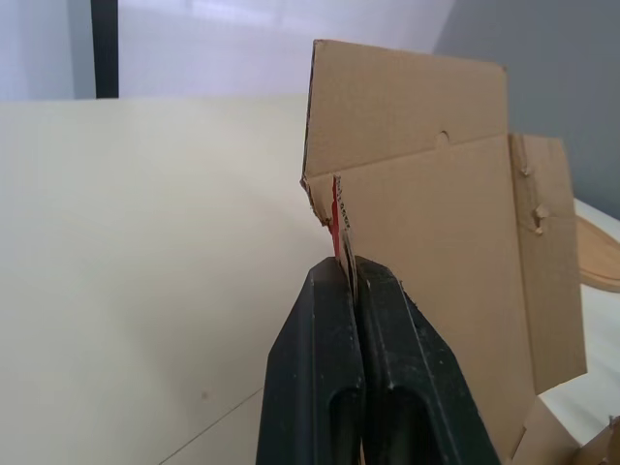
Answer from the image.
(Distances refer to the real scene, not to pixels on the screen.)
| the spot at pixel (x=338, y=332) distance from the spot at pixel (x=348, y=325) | 0.1 inches |
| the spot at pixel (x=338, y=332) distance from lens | 2.6 inches |
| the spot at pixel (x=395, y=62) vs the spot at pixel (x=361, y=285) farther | The spot at pixel (x=395, y=62) |
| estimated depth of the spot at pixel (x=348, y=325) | 2.6 inches |
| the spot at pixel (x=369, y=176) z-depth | 4.9 inches |
